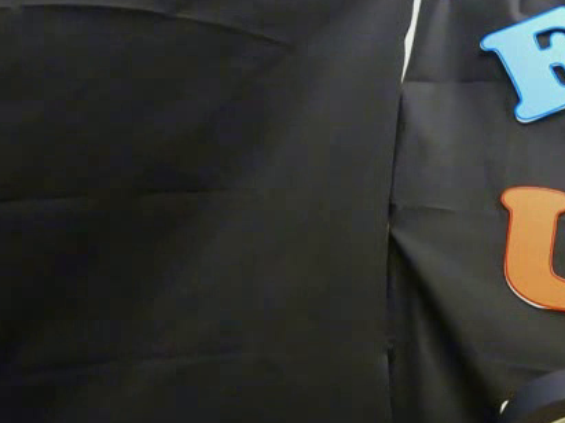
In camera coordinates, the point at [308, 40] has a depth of 0.907 meters.
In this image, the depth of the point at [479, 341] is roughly 0.837 meters.
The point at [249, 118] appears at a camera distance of 0.844 meters.
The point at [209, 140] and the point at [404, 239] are 0.511 meters apart.
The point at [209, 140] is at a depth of 0.806 meters.
